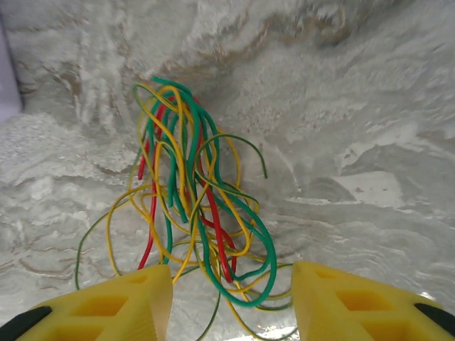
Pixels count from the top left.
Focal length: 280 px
> How far ahead of your fingertips is the lilac perforated plastic basket at column 10, row 99, counting only the way the gripper faces?
around 5.7 inches
> how much up/down does the arm need to go, in the gripper frame, to face the lilac perforated plastic basket at column 10, row 99 straight on
1.2 inches up
> Give me the side offset to the lilac perforated plastic basket at column 10, row 99, measured from the fingertips.
6.6 inches left
